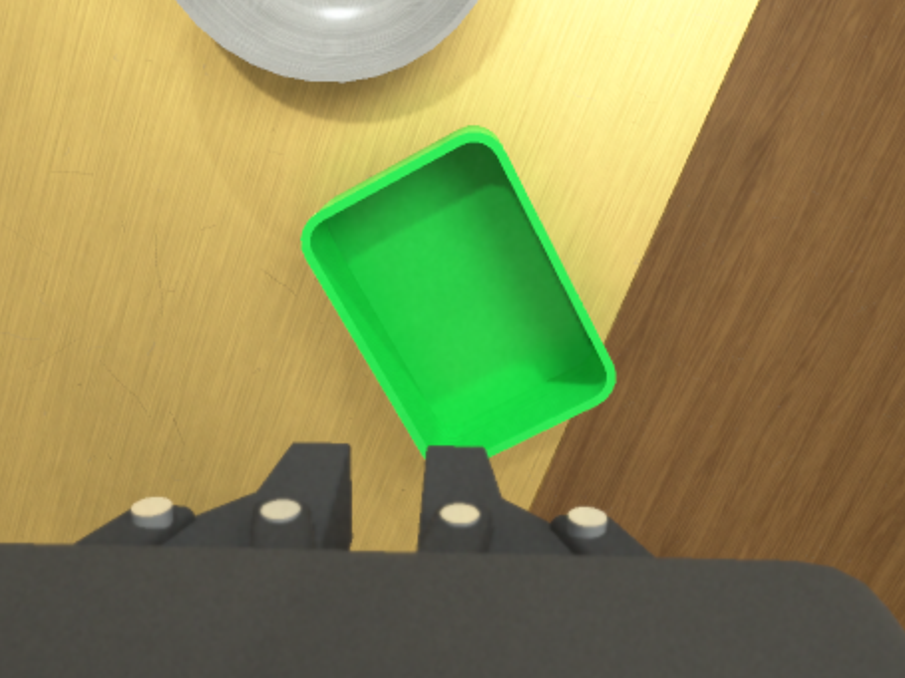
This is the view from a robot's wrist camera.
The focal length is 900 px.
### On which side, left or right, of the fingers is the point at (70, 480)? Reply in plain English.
With respect to the fingers, the point at (70, 480) is located on the left.

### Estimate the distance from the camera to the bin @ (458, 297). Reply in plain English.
By my estimate, the bin @ (458, 297) is 0.476m from the camera.

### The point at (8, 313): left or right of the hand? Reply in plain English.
From the hand's current position, the point at (8, 313) is to the left.

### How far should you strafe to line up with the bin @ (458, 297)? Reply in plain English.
The lateral offset of the bin @ (458, 297) from the gripper fingertips is 0.007m right.

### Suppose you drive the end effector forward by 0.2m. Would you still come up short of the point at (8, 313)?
yes

